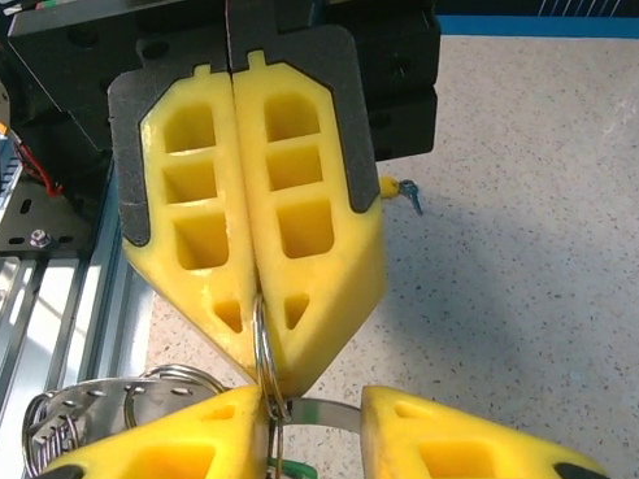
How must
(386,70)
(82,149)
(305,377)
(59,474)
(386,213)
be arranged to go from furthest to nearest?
(386,213) → (82,149) → (386,70) → (305,377) → (59,474)

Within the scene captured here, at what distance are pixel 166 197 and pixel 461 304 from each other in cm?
30.8

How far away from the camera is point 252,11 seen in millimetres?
110

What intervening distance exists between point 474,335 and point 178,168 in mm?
300

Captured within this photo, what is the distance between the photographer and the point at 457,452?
0.073m

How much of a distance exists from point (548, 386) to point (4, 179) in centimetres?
44.6

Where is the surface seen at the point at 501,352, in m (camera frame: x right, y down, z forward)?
(0.124, 0.076, 0.349)

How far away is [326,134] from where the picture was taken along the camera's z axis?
0.100 metres

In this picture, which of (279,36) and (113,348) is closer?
(279,36)

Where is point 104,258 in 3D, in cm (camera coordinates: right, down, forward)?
(-15.9, 1.4, 37.3)

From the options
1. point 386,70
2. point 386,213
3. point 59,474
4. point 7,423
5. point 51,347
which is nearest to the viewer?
point 59,474

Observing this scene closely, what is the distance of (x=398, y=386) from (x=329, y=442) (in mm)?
57

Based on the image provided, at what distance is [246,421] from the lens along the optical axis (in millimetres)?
77

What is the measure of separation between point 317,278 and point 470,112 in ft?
1.590

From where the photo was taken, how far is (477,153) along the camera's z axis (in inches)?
19.18

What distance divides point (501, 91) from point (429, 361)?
0.354 metres

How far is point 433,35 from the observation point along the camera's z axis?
0.132 meters

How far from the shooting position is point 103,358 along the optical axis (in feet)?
1.064

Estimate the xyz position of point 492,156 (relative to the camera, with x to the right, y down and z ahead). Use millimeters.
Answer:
(165, -80, 486)

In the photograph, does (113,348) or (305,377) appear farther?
(113,348)

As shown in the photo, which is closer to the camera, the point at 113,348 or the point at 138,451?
the point at 138,451

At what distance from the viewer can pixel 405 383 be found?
0.329m

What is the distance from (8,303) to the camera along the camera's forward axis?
0.340 metres
